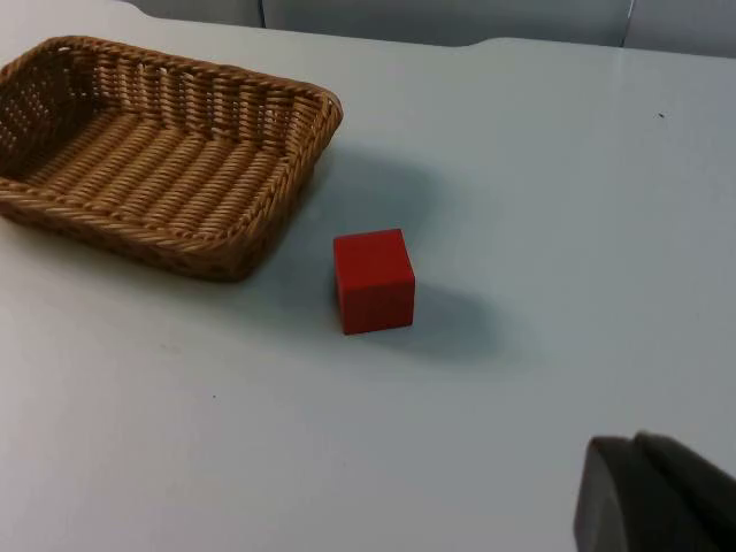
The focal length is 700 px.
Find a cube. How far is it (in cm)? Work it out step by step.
Location: (374, 280)
Endpoints: (369, 233), (381, 330)
Span in the image = sqrt((381 - 369)^2 + (330 - 233)^2) = 98 px
Actual span: about 6.8 cm
Distance from the camera = focal length * actual span / span in the image = 700 * 6.8 / 98 = 48.6 cm
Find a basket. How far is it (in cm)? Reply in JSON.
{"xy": [161, 155], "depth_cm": 62.1}
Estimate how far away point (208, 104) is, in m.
0.619
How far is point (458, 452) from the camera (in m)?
0.426
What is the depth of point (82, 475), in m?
0.422
